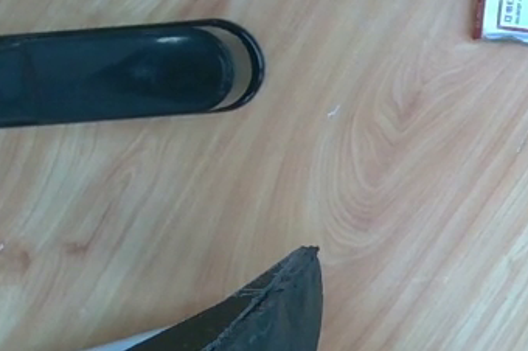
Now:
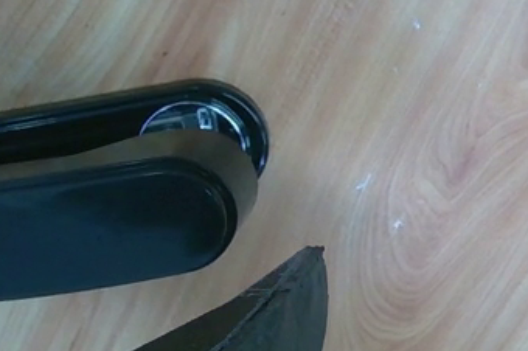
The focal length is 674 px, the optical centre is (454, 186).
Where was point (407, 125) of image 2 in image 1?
[369, 69]
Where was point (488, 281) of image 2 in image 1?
[430, 205]
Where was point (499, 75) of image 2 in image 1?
[440, 38]
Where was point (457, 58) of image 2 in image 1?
[408, 22]
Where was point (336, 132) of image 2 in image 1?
[315, 69]
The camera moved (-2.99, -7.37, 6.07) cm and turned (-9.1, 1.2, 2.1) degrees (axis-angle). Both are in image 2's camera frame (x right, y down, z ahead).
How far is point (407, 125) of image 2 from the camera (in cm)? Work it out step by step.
Match in image 1: (369, 69)
Lens distortion: small
Without the rotation = (369, 69) rotated by (9.1, -1.2, -2.1) degrees = (344, -42)
Disparity in y = -42 - 125 = -167 px
Pixels from centre = -42 - 186 = -228 px
Depth = (focal length * move down - pixels from centre * move ahead) / disparity = (674 * (-7.37) - (-228) * 6.07) / (-167) = (-4967.38 - (-1383.96)) / (-167) = -3583.42 / (-167) = 21.5 cm
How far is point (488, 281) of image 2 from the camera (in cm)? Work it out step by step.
Match in image 1: (430, 205)
Lens distortion: small
Without the rotation = (430, 205) rotated by (9.1, -1.2, -2.1) degrees = (414, 99)
Disparity in y = 99 - 281 = -182 px
Pixels from centre = 99 - 186 = -87 px
Depth = (focal length * move down - pixels from centre * move ahead) / disparity = (674 * (-7.37) - (-87) * 6.07) / (-182) = (-4967.38 - (-528.09)) / (-182) = -4439.29 / (-182) = 24.4 cm
